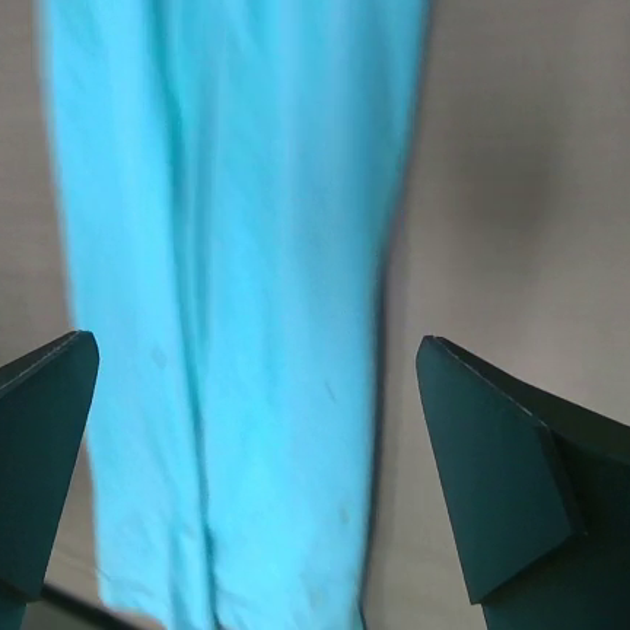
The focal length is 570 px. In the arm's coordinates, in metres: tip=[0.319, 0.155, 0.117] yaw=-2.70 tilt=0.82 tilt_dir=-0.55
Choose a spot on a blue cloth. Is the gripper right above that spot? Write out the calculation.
Blue cloth: pixel (229, 69)
Where the gripper would land: (383, 276)
Error right in the image ≈ -0.070 m
Error up in the image ≈ 0.085 m
Image right, in the arm's axes = (cos(yaw), sin(yaw)) = (cos(-2.70), sin(-2.70)) = (-0.904, -0.427)
Image up, in the arm's axes = (-sin(yaw), cos(yaw)) = (0.427, -0.904)
Move = error right × image right + error up × image up = -0.070 × (-0.904, -0.427) + 0.085 × (0.427, -0.904) = (0.100, -0.047) m
New position = tip + move = (0.319, 0.155) + (0.100, -0.047) = (0.419, 0.108) m
Length of the move = √(0.100² + (-0.047)²) = 0.110 m
Lined up (within 0.02 m)? 0.110 ≥ 0.02, so no
